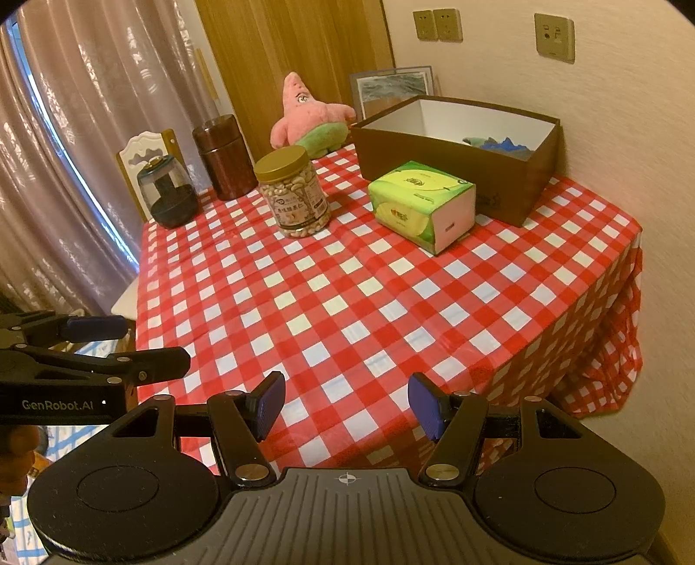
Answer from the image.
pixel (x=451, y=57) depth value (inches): 23.7
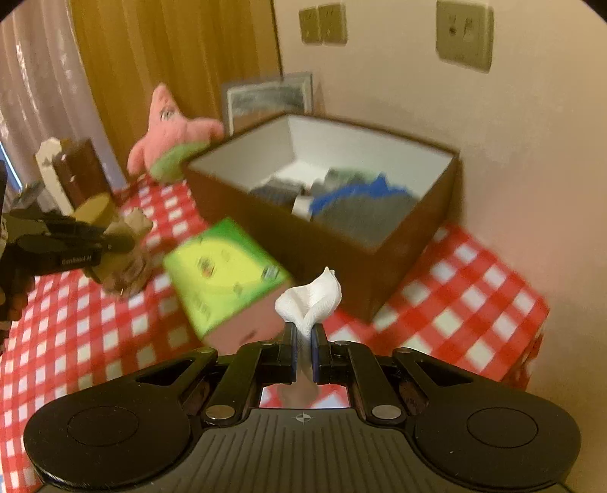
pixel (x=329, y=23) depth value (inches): 16.1
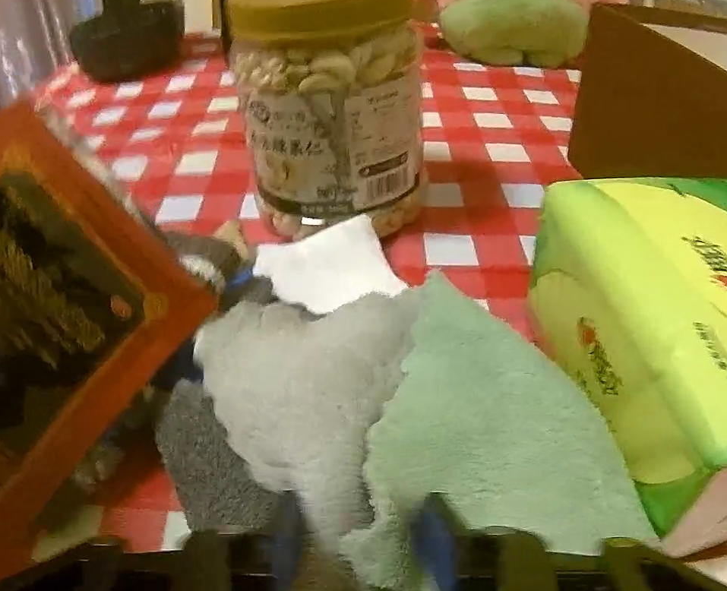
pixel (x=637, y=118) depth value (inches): 11.3
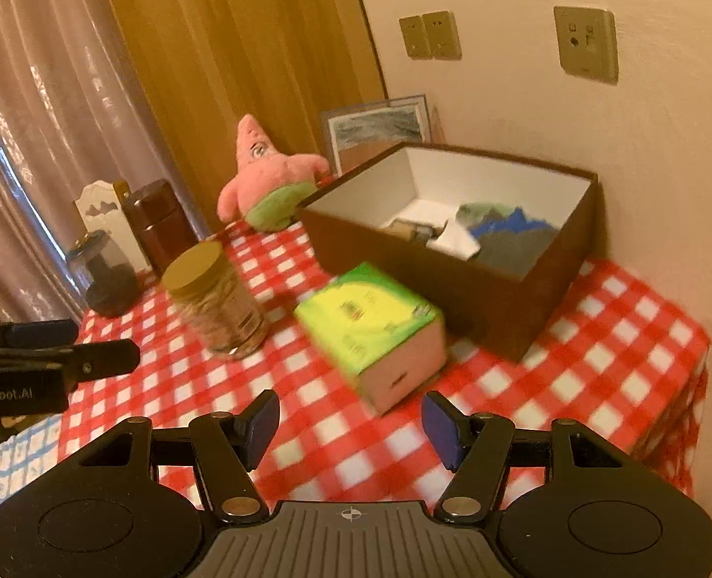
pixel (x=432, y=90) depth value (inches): 25.8
